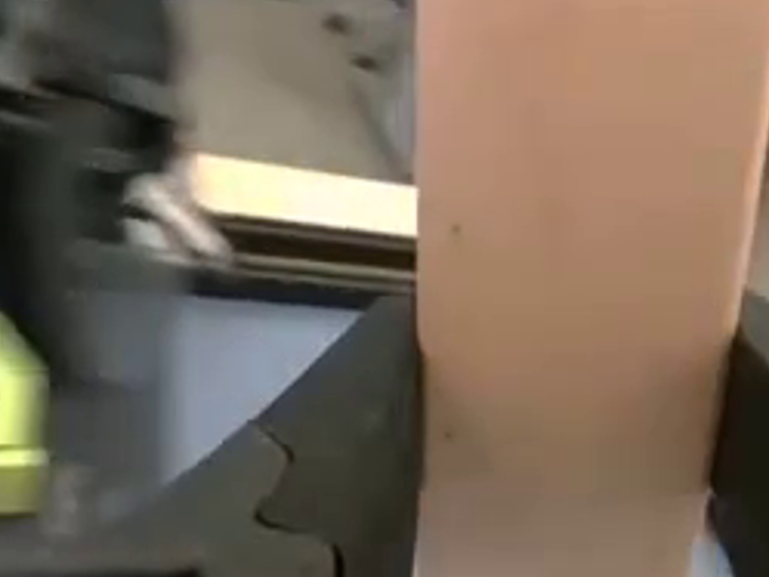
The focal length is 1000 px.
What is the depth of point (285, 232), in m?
0.683
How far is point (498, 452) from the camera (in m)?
0.098
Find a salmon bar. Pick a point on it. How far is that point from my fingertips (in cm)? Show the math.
Where the fingertips would meet: pixel (546, 334), depth ≈ 10.9 cm
Salmon bar: pixel (606, 97), depth ≈ 8.3 cm
Forward = object depth − fingertip depth = 8.3 − 10.9 = -2.6 cm
Right of the fingertips ≈ 0.2 cm
Down from the fingertips ≈ -2.4 cm
Distance = √(forward² + right² + down²) = √((-2.6)² + 0.2² + (-2.4)²) = 3.5 cm
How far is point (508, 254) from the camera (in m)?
0.089
